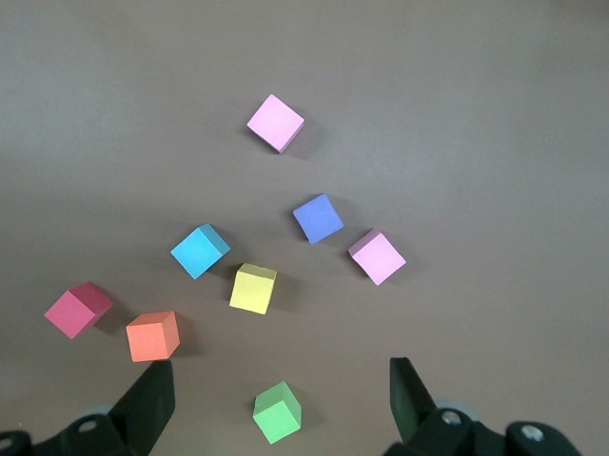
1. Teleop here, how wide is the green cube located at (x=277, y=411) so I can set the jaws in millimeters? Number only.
77
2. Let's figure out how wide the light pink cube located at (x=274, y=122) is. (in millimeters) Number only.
65
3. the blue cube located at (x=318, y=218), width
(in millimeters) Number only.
57
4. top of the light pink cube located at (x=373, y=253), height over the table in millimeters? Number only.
59
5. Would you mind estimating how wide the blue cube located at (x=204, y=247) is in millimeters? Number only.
72
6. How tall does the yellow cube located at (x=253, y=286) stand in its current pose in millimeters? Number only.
62
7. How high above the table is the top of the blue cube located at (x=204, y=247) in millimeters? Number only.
64
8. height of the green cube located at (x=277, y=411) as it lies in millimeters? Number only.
55
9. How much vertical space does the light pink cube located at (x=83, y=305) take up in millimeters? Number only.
64
